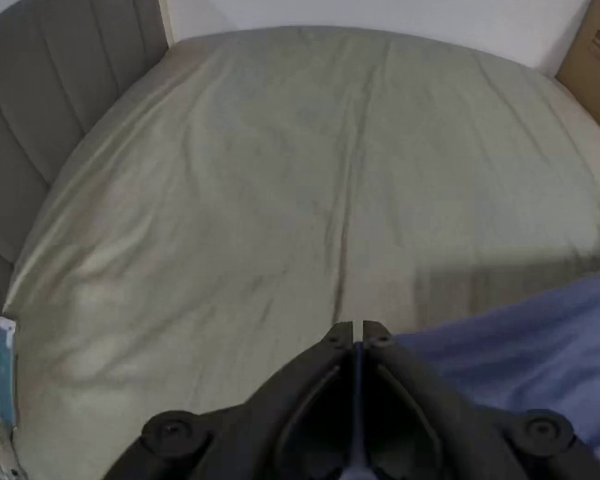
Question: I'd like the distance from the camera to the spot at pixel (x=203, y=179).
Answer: Somewhere near 32.7 centimeters.

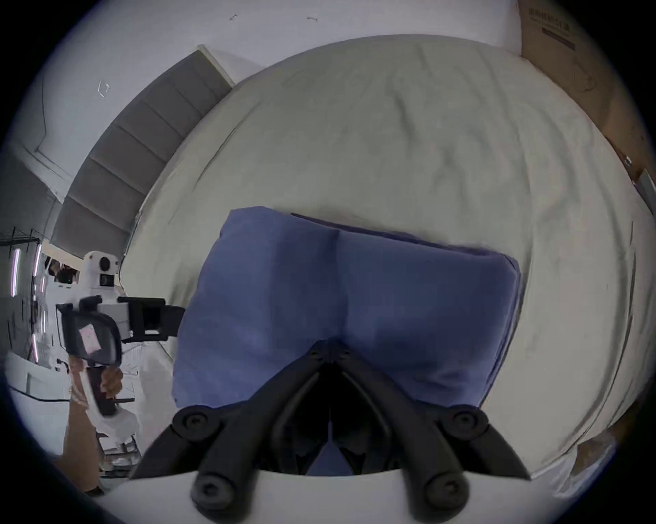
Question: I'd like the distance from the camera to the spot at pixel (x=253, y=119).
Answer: Somewhere near 31.2 centimeters.

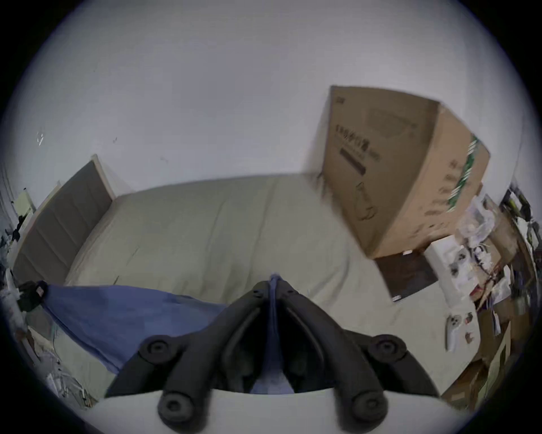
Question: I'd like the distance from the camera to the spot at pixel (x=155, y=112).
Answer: Somewhere near 58.0 centimeters.

